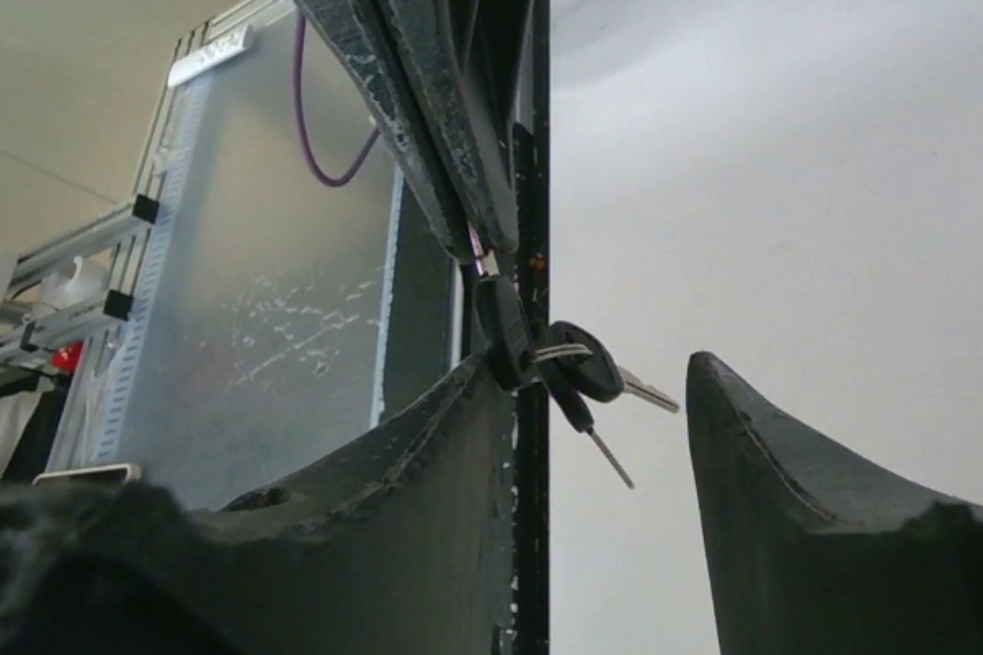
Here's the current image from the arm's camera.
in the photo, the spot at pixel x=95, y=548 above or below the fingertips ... Below.
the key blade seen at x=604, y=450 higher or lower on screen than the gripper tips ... Lower.
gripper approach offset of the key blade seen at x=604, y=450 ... 10.5 cm.
